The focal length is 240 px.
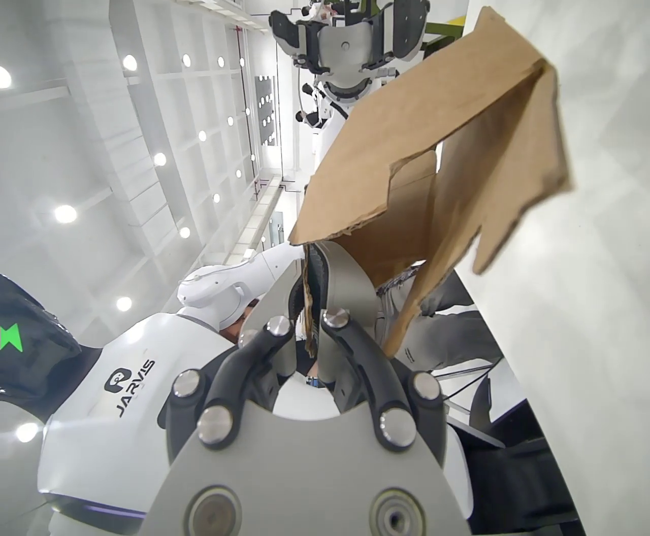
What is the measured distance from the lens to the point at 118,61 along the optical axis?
11.498ft

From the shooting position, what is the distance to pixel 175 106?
177.39 inches

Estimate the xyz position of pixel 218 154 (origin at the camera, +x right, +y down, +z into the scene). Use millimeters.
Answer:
(-2276, -2463, 5795)

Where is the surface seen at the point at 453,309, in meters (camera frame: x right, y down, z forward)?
(0.477, 0.181, 0.796)

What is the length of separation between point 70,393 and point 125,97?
16.668 feet

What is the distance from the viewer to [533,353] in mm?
264

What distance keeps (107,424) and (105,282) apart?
191.55 inches

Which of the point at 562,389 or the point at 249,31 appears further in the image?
the point at 249,31

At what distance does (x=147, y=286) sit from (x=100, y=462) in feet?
16.837

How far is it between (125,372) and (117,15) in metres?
5.756

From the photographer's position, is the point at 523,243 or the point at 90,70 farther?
the point at 90,70

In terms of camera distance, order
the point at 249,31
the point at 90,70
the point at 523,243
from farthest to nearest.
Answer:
the point at 249,31 → the point at 90,70 → the point at 523,243

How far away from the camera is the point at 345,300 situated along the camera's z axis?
94mm

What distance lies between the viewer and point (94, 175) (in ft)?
11.878

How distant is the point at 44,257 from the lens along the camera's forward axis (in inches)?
123.44

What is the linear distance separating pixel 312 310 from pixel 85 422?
0.364m

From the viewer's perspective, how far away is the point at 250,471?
0.165 feet

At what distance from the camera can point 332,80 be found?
26.7 centimetres

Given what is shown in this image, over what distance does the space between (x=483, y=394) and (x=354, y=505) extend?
88.8cm

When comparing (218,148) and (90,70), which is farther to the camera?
(218,148)

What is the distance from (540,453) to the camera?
0.474 metres

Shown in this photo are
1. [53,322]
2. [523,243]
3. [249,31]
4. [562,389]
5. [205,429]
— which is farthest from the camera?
[249,31]

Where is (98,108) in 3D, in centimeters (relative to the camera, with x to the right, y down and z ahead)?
(-316.3, -218.0, 336.8)
